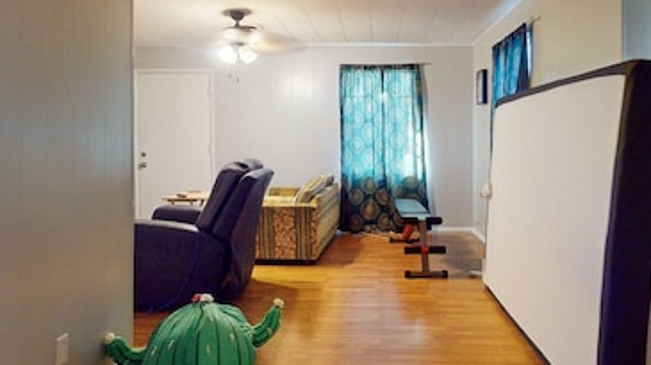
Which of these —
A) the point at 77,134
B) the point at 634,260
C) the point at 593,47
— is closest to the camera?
the point at 634,260

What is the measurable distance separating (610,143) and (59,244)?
7.03ft

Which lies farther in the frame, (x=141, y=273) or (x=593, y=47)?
(x=141, y=273)

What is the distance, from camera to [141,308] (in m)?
3.21

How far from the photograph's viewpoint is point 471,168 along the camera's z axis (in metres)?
5.33

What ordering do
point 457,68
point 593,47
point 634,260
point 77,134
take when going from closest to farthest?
point 634,260
point 77,134
point 593,47
point 457,68

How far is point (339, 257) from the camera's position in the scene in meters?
4.40

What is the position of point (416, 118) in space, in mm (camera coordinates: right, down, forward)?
(1154, -809, 5266)

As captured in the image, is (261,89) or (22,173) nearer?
(22,173)

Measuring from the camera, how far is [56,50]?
67.7 inches

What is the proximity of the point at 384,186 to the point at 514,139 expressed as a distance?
9.22ft

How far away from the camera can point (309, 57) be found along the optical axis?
17.9ft

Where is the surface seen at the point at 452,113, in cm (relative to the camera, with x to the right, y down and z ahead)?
(162, -89, 530)

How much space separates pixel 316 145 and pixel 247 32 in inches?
68.7

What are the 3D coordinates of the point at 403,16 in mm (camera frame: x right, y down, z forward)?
(776, -1609, 4025)

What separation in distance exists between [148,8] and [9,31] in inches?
110

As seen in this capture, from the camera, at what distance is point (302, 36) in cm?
496

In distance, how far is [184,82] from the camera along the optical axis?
5774 millimetres

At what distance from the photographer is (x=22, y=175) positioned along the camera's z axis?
161 cm

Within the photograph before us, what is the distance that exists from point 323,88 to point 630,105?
425 cm

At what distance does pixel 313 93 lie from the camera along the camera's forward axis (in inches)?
217

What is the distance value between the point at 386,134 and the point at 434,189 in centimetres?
92
